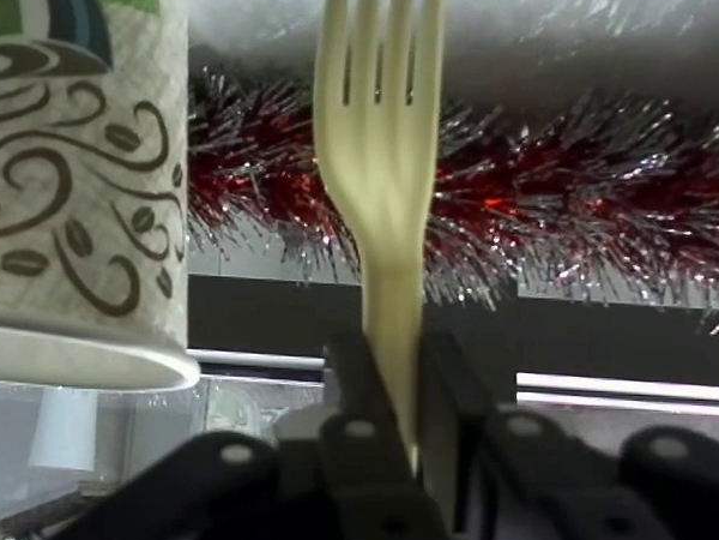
Operator: Please verify whether the lens is less than 0.1 m from the fork @ (382, 189). (yes/no)
Robot: no
Operator: Now find how far the point at (326, 138) is from the fork @ (382, 189). Measure in m.
Robot: 0.015 m
Operator: The point at (475, 283) further away than the point at (177, 112)? (yes/no)
Robot: yes
Operator: I wonder if the point at (145, 354) is further away from the camera than the point at (680, 247). (yes/no)
Robot: no
Operator: Estimate the camera's range to the point at (143, 89). Measure in m.
Robot: 0.189 m
Operator: Need depth of the point at (326, 138) from the camera. Measure in m.
Robot: 0.170 m
Operator: Work out how far the point at (364, 161) is from the camera's viewpoint. Measure in m.
Robot: 0.170 m
